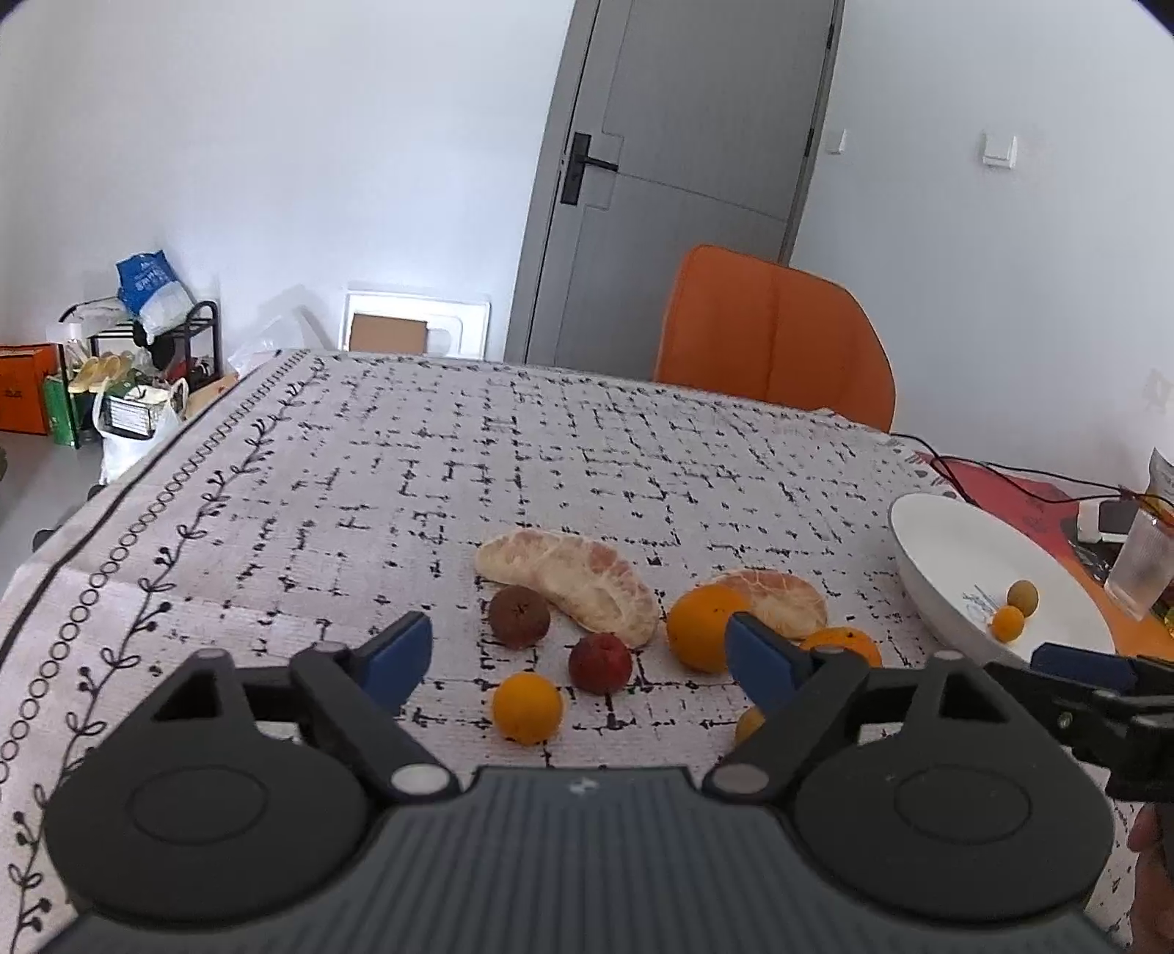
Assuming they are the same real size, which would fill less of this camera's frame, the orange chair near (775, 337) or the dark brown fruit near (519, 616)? the orange chair
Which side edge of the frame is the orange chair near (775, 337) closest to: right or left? right
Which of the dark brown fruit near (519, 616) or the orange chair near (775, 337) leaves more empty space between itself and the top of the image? the dark brown fruit
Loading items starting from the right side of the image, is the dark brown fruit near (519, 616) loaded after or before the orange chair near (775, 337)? after
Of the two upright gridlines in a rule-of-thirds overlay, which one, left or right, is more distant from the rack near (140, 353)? right
